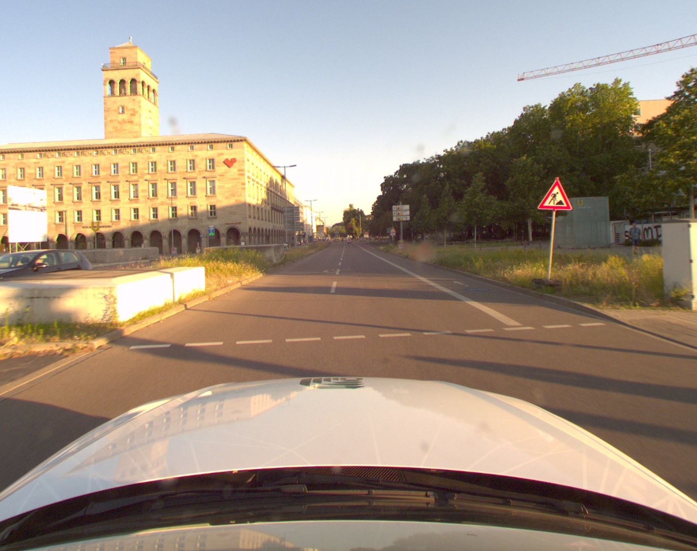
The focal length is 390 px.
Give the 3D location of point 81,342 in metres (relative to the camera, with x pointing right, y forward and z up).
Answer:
(-3.76, 5.35, -0.92)

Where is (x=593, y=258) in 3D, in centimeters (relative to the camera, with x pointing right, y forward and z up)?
(951, 1573, 73)

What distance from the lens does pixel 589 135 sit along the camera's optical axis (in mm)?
63278

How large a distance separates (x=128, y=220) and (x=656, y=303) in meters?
75.1

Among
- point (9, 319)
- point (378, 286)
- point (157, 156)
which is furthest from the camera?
point (157, 156)

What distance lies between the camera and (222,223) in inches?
2642

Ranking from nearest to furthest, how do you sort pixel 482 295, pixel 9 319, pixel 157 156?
pixel 9 319 < pixel 482 295 < pixel 157 156

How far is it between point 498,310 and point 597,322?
1676 mm

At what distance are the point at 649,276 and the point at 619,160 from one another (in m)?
64.4

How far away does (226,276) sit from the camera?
14.9m

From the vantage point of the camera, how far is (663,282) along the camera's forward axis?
8281 millimetres

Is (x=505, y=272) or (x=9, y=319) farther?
(x=505, y=272)

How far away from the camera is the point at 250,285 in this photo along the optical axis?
13.4 m

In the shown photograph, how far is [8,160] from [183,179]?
108ft

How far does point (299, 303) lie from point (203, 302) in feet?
7.52

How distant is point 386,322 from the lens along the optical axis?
7227 millimetres

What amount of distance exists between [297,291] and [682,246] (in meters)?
8.93

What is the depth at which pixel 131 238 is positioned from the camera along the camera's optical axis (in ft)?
231

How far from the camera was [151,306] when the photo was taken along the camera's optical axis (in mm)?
7339

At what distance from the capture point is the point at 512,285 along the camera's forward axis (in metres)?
11.4

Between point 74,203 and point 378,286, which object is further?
point 74,203

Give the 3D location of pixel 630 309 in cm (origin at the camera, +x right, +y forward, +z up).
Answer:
(543, 796, -61)

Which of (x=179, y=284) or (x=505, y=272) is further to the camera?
(x=505, y=272)
